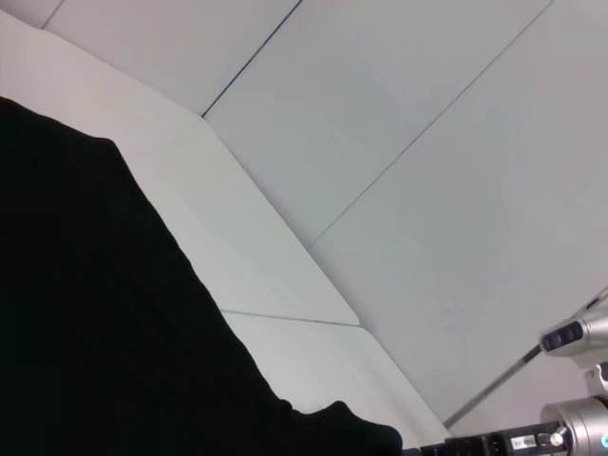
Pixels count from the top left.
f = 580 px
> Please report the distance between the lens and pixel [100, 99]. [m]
About 0.840 m
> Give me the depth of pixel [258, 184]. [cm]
About 112.7 cm
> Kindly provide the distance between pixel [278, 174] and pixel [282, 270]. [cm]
About 28.9 cm
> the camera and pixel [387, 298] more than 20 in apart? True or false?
True
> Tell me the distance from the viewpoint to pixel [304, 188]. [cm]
About 107.6 cm
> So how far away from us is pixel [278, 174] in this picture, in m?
About 1.109 m
